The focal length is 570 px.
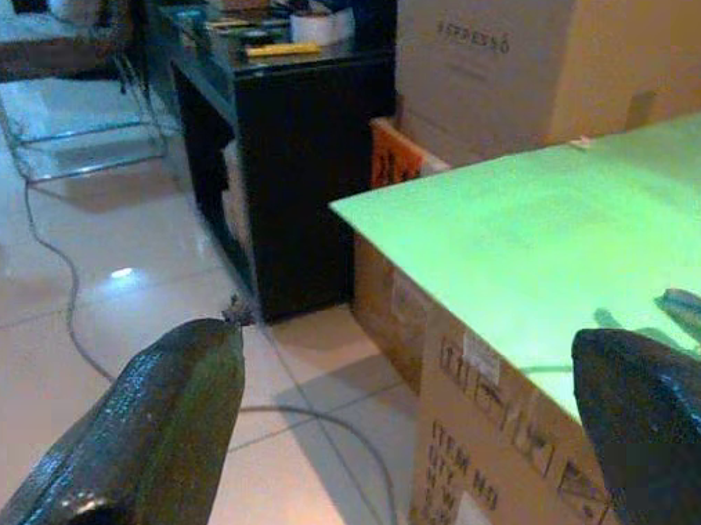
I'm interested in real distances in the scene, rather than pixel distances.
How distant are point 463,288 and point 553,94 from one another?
339 mm

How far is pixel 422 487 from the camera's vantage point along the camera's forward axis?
755mm

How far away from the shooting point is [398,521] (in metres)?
0.836

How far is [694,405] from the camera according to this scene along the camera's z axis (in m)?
0.066

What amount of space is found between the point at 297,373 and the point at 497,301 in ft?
2.280

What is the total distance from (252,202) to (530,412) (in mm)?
629

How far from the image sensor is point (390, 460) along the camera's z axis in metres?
0.915

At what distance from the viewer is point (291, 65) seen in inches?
35.47

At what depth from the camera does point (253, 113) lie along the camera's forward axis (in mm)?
898

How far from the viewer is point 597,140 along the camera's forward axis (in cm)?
70.1

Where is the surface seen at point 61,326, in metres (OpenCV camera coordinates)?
(-0.583, 0.131, 1.144)

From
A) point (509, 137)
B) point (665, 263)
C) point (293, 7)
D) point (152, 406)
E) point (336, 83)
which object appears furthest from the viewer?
point (293, 7)

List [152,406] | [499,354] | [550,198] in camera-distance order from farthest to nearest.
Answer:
[550,198], [499,354], [152,406]

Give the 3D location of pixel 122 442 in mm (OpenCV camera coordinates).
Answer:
(-26, 20, 63)

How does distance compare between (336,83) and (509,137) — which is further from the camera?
(336,83)

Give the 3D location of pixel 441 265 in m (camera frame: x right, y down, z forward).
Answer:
(0.075, 0.003, 0.459)

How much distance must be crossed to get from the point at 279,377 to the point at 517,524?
1.897 feet

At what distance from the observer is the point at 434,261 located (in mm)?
463

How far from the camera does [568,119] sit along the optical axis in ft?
2.213

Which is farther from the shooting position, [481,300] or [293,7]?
[293,7]

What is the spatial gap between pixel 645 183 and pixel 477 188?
0.616ft

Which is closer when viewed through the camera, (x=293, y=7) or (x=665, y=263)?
(x=665, y=263)

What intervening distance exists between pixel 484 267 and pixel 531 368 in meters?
0.118
